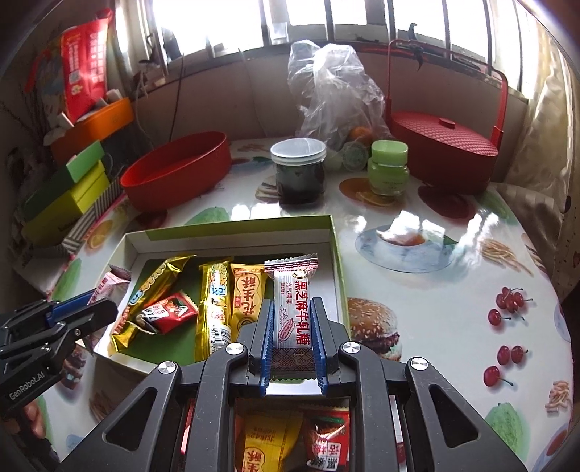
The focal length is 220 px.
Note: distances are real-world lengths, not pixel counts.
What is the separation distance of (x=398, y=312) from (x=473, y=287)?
3.59 inches

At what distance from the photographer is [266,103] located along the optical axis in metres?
0.43

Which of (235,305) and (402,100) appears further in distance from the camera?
(402,100)

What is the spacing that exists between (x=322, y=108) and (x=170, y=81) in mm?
436

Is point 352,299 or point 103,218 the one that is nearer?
point 352,299

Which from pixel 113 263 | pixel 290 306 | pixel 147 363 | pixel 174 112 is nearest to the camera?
pixel 290 306

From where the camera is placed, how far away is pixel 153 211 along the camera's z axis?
0.31 m

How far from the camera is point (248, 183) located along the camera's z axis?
0.33 metres

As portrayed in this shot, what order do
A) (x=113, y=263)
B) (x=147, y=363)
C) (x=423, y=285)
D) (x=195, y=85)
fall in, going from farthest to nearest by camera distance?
(x=195, y=85) → (x=113, y=263) → (x=423, y=285) → (x=147, y=363)

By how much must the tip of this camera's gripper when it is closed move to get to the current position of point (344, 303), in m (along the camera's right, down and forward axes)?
(0.035, 0.000, 0.011)

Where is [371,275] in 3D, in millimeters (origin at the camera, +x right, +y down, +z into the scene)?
(74, 25, 191)

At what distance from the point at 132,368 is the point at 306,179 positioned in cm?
26.8

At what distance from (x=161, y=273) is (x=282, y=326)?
14.1 cm

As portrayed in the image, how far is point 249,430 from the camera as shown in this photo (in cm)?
10.0

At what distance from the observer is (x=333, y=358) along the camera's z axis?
0.07 m

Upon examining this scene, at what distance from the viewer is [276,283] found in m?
0.12

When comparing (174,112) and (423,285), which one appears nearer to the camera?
(423,285)

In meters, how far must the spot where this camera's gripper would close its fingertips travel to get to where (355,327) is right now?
0.06

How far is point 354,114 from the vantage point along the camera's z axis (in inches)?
11.31

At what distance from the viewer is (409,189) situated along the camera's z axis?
27.8 cm

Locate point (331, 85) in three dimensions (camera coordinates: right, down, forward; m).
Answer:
(0.060, -0.234, 0.258)

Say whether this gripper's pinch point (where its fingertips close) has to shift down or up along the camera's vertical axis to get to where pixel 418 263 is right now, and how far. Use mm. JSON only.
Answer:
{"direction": "up", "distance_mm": 21}

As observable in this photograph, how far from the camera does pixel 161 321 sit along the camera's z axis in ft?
0.51

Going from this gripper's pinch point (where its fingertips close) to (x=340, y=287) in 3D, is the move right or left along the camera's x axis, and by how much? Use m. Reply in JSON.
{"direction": "right", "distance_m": 0.036}

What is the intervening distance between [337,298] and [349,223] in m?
0.10

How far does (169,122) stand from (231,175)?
1.092 feet

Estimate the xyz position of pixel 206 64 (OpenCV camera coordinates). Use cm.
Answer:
(-19.7, -43.2, 36.9)
